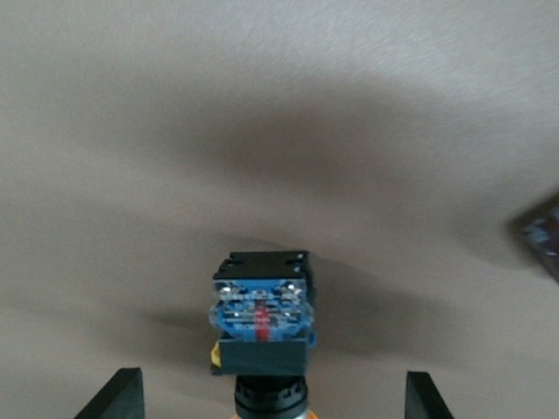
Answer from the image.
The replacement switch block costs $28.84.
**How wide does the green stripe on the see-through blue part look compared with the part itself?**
The stripe is red, not green.

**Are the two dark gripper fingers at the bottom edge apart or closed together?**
The gripper fingers are apart.

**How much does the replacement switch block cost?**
The replacement switch block costs $28.84.

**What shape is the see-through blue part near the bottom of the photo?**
It is boxy, like a small block.

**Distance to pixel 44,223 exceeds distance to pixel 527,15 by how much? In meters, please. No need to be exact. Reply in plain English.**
Along the optical axis, pixel 44,223 is offset behind pixel 527,15 by 0.04 m.

